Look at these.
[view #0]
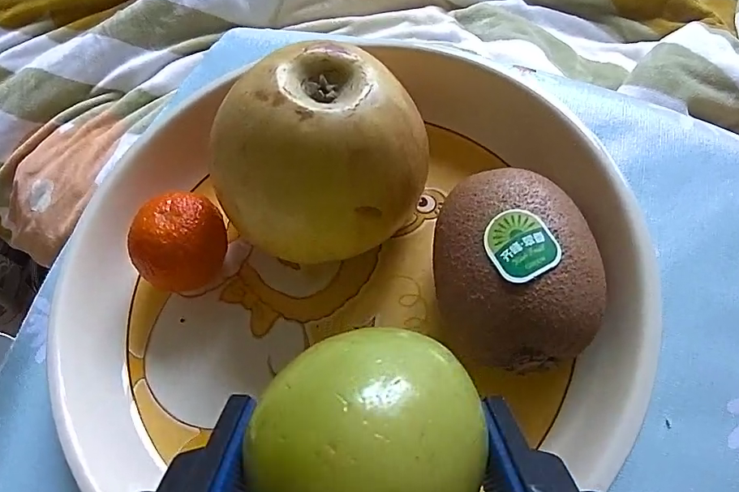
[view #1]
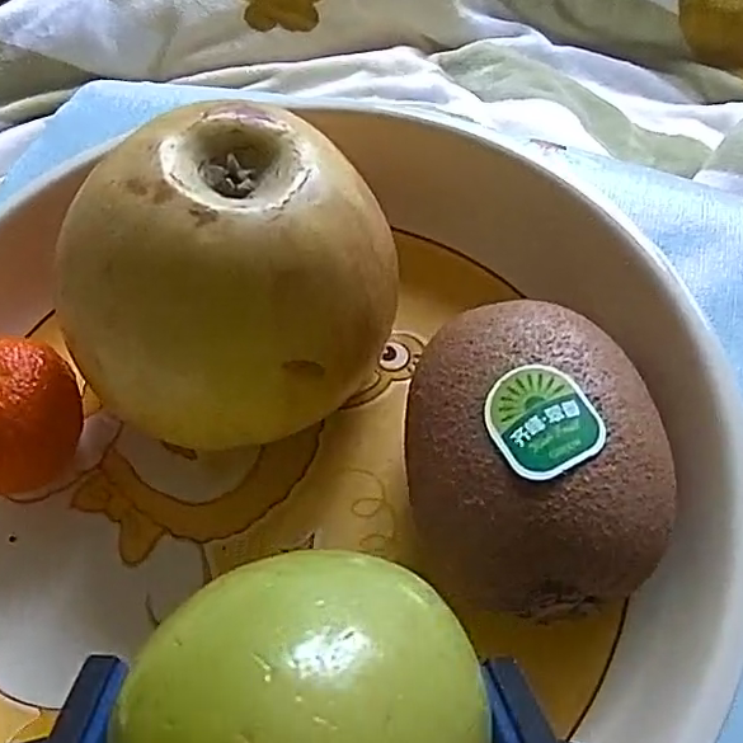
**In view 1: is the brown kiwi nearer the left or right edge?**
Right

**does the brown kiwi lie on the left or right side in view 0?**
Right

